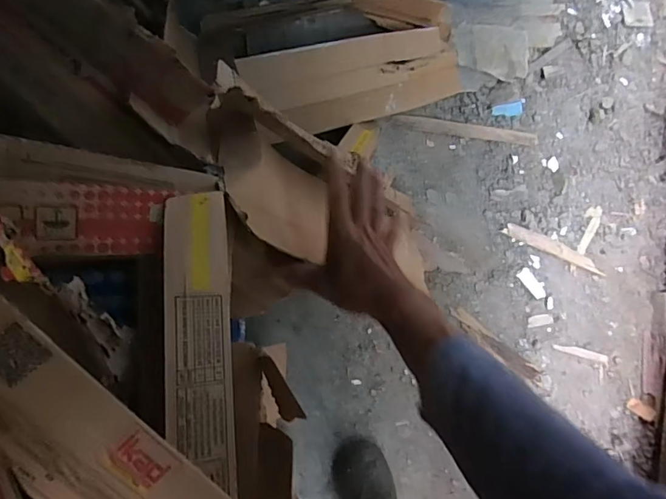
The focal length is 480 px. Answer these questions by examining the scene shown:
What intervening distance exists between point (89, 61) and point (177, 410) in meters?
0.377

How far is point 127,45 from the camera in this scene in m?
0.472

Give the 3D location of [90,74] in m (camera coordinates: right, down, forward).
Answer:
(-0.264, -0.191, 0.520)

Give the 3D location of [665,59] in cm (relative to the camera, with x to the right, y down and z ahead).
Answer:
(72.8, -41.7, 104.5)

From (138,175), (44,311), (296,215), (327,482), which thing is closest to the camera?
(44,311)

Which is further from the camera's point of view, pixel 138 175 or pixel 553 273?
pixel 553 273

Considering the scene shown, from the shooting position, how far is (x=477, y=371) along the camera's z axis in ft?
1.195

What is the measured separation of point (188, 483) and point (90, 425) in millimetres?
84

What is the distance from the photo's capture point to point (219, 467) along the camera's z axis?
16.05 inches

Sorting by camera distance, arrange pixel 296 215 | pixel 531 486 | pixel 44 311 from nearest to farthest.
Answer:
pixel 531 486, pixel 44 311, pixel 296 215

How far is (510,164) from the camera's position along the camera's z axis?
1.000 meters

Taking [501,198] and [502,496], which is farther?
[501,198]

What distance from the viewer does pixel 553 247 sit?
1.006 metres

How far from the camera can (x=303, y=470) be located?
2.979 feet

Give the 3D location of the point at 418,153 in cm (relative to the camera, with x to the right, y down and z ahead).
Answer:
(17.8, -20.1, 99.7)

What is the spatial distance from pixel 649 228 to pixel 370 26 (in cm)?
73.4

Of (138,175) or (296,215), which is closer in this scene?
(138,175)

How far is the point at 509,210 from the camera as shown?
1.000 m

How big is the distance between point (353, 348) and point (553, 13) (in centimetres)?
82.8

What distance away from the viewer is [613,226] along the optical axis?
103.3 centimetres

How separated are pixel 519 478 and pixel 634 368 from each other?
2.779ft

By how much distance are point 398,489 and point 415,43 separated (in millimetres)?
893

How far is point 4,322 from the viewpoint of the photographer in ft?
0.978
